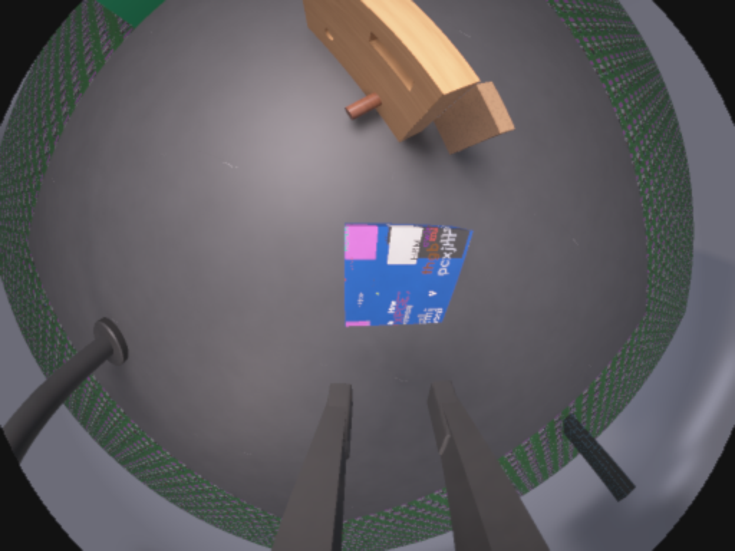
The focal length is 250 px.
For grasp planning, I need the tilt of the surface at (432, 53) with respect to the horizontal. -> 0°
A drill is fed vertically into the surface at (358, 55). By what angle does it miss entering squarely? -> 90°
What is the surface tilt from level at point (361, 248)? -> 23°
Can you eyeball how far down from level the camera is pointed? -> 73°
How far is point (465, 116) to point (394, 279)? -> 17.1 cm
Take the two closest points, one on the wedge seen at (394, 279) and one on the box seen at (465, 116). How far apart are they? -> 8.1 cm
